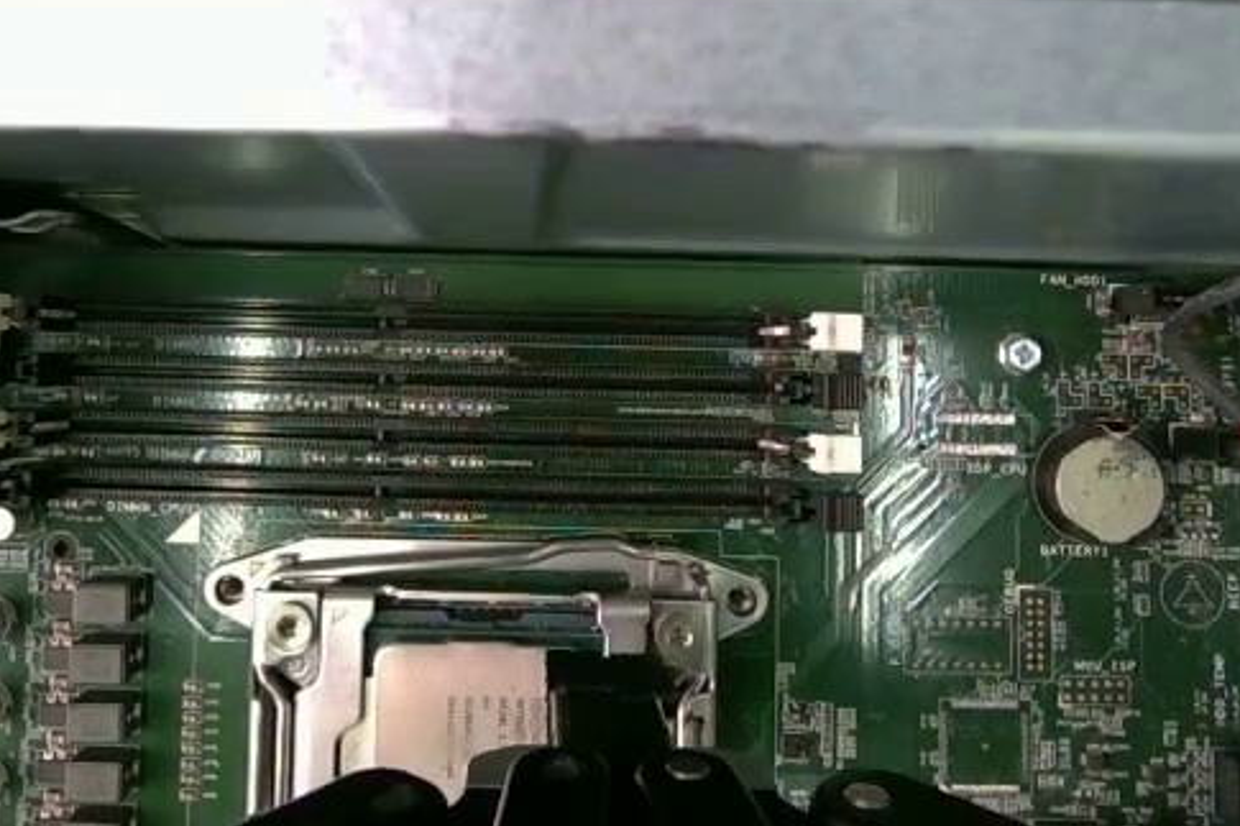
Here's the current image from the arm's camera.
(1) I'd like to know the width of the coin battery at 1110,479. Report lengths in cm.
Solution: Approximately 2.4 cm.
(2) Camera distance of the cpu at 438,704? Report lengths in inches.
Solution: The depth is 7.0 in.
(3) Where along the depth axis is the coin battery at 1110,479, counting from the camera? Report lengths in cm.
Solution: Looks like 18.2 cm.
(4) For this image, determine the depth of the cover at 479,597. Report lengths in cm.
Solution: 17.9 cm.
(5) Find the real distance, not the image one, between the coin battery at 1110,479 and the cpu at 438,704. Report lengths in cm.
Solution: Roughly 12.8 cm.
